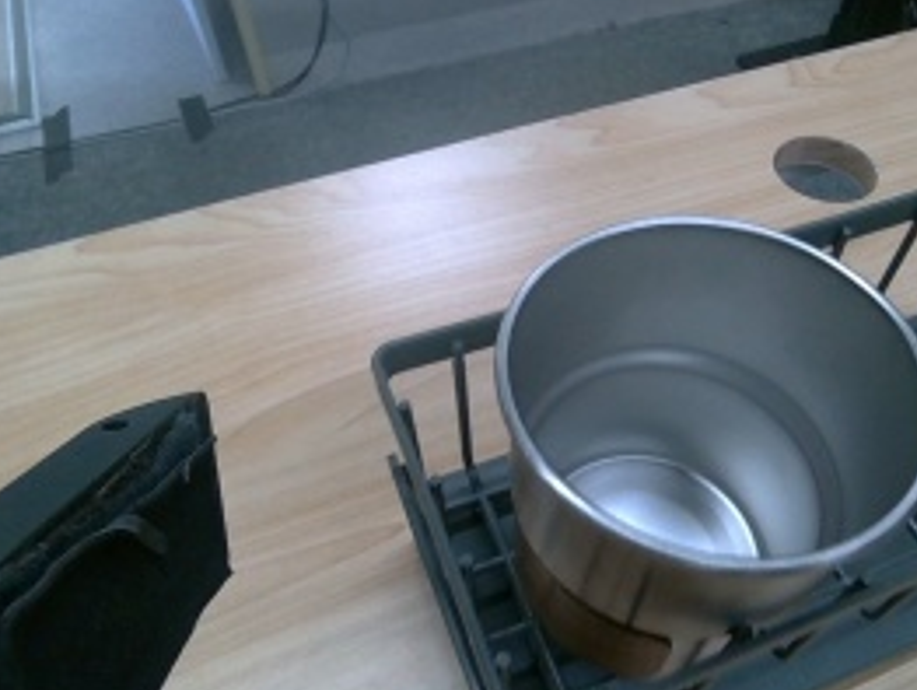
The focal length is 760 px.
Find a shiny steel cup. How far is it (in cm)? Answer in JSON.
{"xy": [722, 397], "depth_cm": 18.4}
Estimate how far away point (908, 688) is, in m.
0.228
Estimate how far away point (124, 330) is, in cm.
30.8
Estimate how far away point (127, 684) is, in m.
0.071
